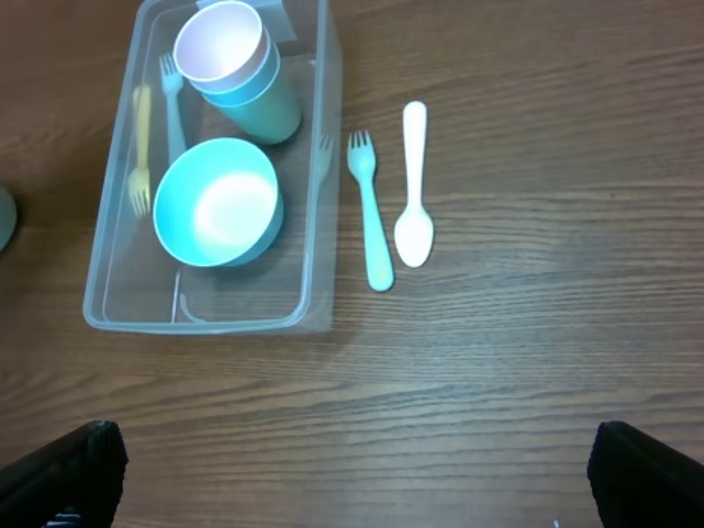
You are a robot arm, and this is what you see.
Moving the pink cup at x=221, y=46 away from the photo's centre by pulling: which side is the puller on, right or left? left
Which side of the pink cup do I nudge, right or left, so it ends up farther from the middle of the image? right
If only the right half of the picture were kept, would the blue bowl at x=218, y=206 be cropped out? yes
